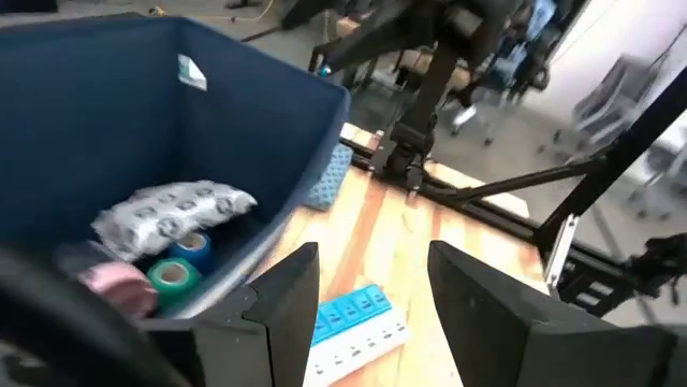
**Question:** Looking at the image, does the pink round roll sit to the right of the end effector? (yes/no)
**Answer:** no

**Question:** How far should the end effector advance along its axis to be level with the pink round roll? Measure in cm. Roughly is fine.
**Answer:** 19 cm

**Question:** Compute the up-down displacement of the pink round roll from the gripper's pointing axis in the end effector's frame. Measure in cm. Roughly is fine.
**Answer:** down 14 cm

